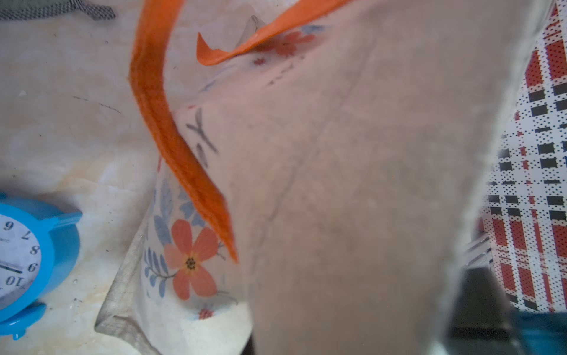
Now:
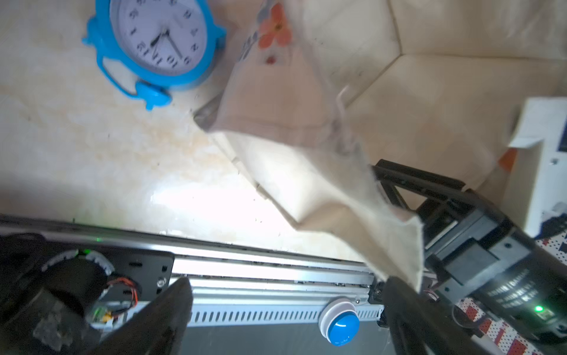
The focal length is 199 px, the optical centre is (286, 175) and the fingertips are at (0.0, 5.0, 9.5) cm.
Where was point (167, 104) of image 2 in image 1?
[43, 313]
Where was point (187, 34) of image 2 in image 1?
[20, 242]
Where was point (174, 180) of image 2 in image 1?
out of view
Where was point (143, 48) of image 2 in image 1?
out of view
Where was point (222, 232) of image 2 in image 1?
out of view
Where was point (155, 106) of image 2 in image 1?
[28, 327]
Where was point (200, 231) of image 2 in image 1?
out of view
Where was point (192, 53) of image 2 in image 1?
[36, 256]
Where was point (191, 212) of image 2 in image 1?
out of view
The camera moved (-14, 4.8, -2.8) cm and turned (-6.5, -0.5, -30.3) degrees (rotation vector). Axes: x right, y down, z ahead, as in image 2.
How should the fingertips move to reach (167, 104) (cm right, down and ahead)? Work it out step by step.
Match in image 1: (43, 313)
Lens distortion: small
Corrected for the turn = (43, 313) rotated by (6.5, 0.5, 30.3) degrees = (26, 151)
Shift in x = 26 - 167 = -141 px
Pixels from centre = 26 - 286 = -260 px
Depth = (focal length * move right - pixels from centre * move ahead) / shift = (199 * (-14) - (-260) * (-2.8)) / (-141) = (-2786 - 728) / (-141) = -3514 / (-141) = 24.9 cm
Right of the camera ~ -14.8 cm
Down from the camera ~ -8.3 cm
Offset = (right, down, depth) - fingertips = (-14.8, -8.3, 24.9) - (0.0, 5.0, 9.5) = (-14.8, -13.3, 15.4) cm
Between the fingers? no
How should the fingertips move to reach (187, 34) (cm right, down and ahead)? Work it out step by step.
Match in image 1: (20, 242)
Lens distortion: small
Corrected for the turn = (20, 242) rotated by (6.5, 0.5, 30.3) degrees = (31, 78)
Shift in x = 31 - 187 = -156 px
Pixels from centre = 31 - 286 = -255 px
Depth = (focal length * move right - pixels from centre * move ahead) / shift = (199 * (-14) - (-255) * (-2.8)) / (-156) = (-2786 - 714) / (-156) = -3500 / (-156) = 22.4 cm
Right of the camera ~ -11.1 cm
Down from the camera ~ -14.8 cm
Offset = (right, down, depth) - fingertips = (-11.1, -14.8, 22.4) - (0.0, 5.0, 9.5) = (-11.1, -19.8, 12.9) cm
Between the fingers? no
